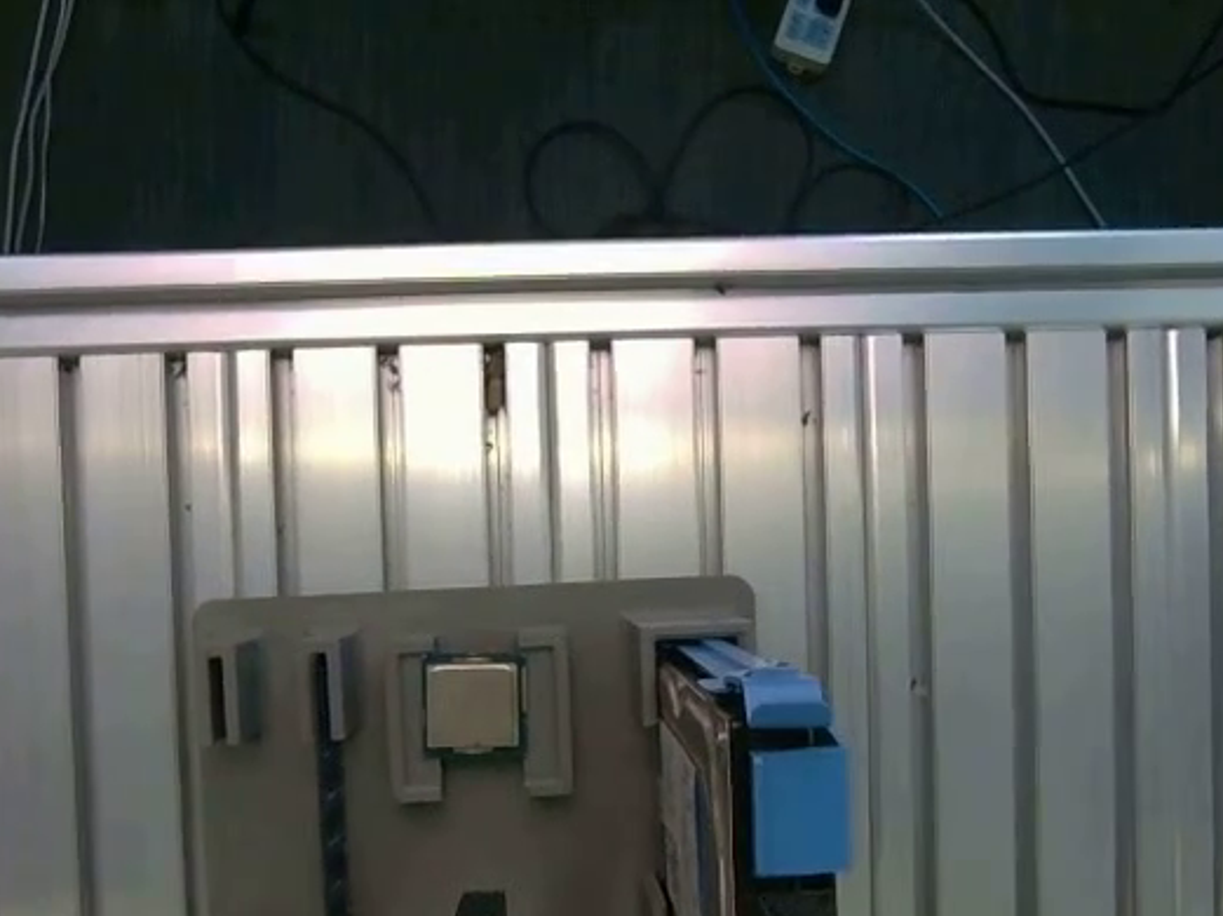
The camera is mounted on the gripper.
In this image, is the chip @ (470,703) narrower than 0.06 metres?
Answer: Yep.
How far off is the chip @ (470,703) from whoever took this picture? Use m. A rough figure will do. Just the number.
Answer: 0.33
